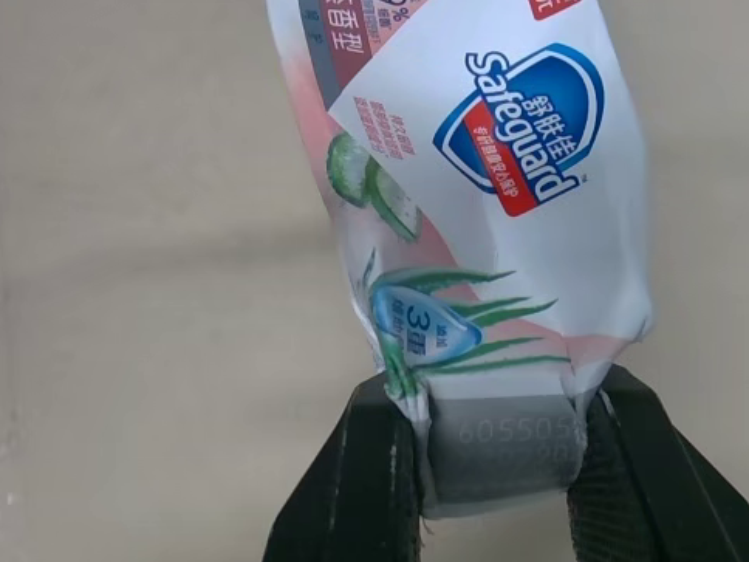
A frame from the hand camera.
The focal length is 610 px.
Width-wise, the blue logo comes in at 22 mm.
